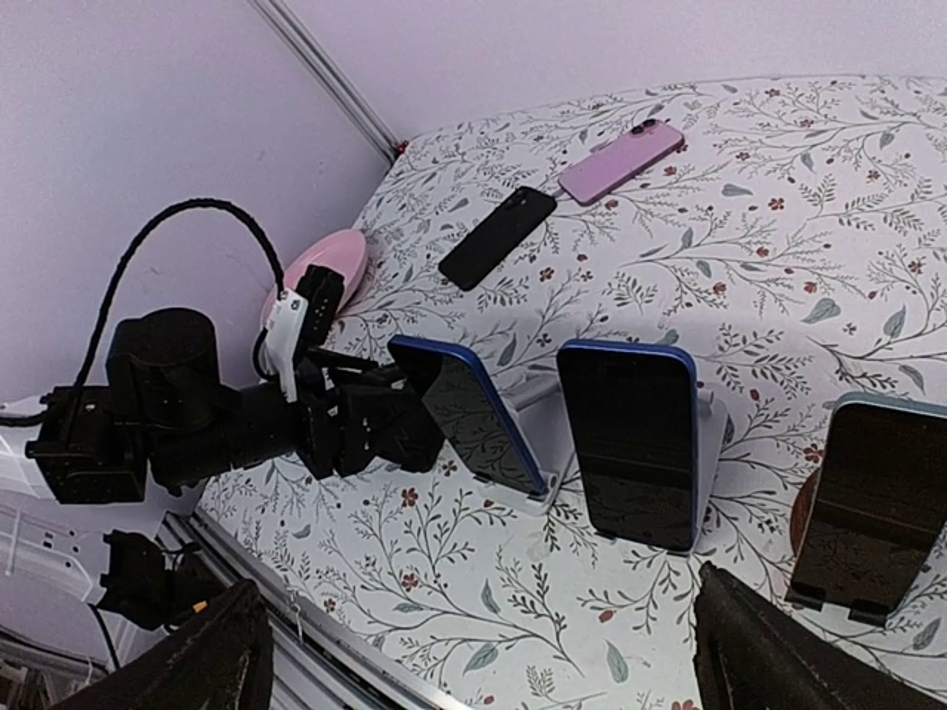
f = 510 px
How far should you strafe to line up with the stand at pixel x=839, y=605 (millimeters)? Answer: Right by 211 mm.
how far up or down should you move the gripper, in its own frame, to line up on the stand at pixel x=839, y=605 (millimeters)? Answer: Down by 138 mm.
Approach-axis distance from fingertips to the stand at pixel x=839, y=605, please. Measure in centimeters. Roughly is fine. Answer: 7 cm.
